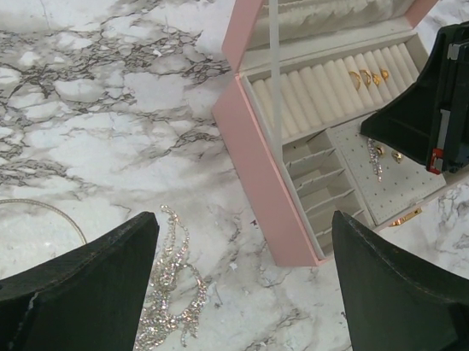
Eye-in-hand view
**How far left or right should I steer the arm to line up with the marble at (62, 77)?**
16.9 cm to the left

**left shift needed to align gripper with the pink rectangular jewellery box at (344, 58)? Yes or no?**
no

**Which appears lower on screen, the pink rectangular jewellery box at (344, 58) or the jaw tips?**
the jaw tips

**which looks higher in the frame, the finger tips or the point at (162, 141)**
the point at (162, 141)

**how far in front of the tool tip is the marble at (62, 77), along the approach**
19.7 cm

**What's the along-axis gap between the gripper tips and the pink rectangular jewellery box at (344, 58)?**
24.6 cm

